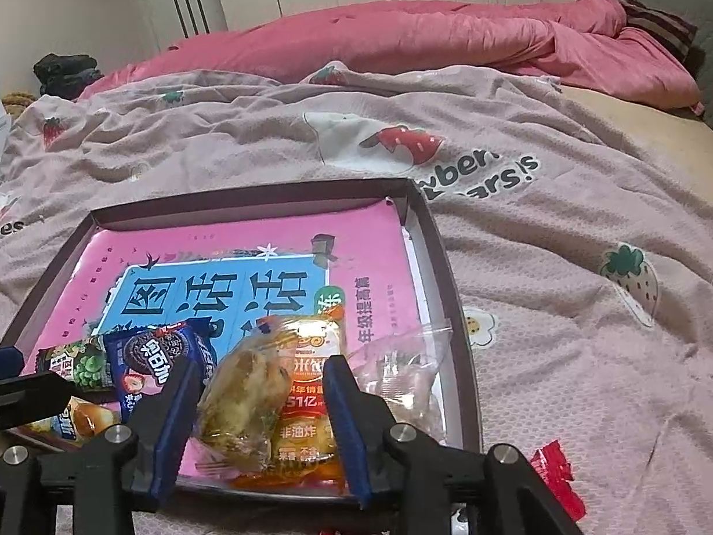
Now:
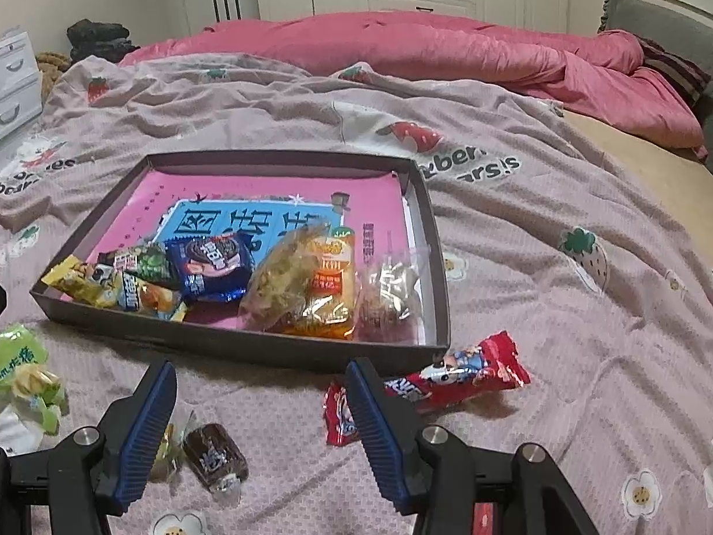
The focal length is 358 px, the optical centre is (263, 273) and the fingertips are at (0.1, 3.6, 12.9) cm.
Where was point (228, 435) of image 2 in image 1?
out of view
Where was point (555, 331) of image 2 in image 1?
[611, 402]
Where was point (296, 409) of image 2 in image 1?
out of view
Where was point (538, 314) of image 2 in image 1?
[589, 378]
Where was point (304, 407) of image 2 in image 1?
out of view
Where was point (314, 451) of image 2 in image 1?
out of view
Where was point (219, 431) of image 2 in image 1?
out of view
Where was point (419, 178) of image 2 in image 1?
[421, 202]
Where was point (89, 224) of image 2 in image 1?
[30, 308]
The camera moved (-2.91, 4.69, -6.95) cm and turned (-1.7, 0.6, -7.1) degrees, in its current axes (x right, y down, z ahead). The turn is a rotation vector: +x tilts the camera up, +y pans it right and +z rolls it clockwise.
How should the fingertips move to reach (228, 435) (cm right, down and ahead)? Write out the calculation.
Match in image 1: out of view, so can't triangulate
Estimated depth ≈ 17.9 cm
Right of the camera ≈ -1.9 cm
Down from the camera ≈ 8.8 cm
From the fingertips = (right, down, depth) − fingertips = (-1.9, 8.8, 17.9) − (0.1, 3.6, 12.9) = (-2.0, 5.2, 5.0) cm
Between the fingers? no
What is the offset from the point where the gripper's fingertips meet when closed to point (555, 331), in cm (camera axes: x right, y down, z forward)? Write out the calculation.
Match in image 1: (611, 402)
Lens distortion: too large to triangulate
Estimated depth ≈ 18.5 cm
Right of the camera ≈ 20.5 cm
Down from the camera ≈ 4.0 cm
From the fingertips = (right, down, depth) − fingertips = (20.5, 4.0, 18.5) − (0.1, 3.6, 12.9) = (20.4, 0.4, 5.6) cm
Between the fingers? no
